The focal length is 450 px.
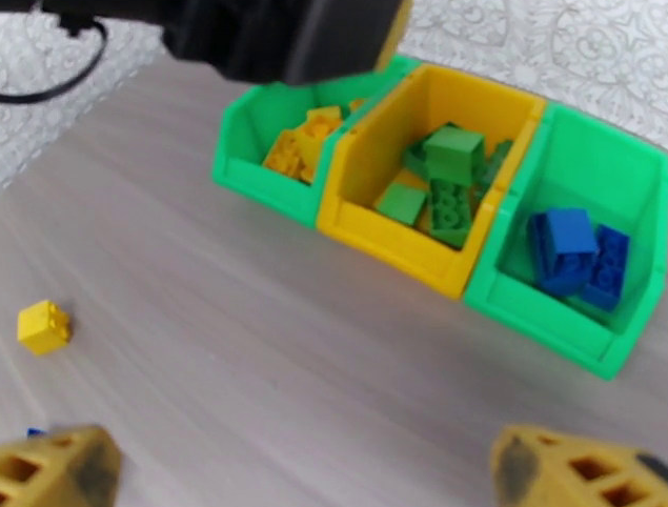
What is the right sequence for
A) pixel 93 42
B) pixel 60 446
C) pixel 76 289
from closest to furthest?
pixel 60 446 → pixel 76 289 → pixel 93 42

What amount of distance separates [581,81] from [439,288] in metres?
0.34

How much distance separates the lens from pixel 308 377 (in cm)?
29.3

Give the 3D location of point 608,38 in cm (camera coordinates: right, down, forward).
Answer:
(30.5, -22.9, 35.8)

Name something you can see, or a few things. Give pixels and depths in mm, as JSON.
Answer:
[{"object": "loose yellow lego", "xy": [43, 325], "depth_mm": 308}, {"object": "bench", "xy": [261, 339], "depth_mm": 316}]

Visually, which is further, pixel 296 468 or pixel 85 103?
pixel 85 103

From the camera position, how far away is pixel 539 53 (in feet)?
1.42

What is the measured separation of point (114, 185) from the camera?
44.9cm

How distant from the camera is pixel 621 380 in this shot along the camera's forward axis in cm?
25.1

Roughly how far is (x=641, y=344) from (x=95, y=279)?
473 millimetres

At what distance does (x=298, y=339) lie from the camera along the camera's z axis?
312 millimetres

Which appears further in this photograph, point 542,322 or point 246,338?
point 246,338

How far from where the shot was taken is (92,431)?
80 millimetres

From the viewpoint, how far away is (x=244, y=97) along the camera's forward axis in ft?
1.22

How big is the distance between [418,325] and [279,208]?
0.14m

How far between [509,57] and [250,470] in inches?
19.97

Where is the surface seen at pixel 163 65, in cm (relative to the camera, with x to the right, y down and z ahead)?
(-26.9, -29.8, 61.6)

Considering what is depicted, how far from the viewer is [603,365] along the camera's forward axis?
23.0 cm
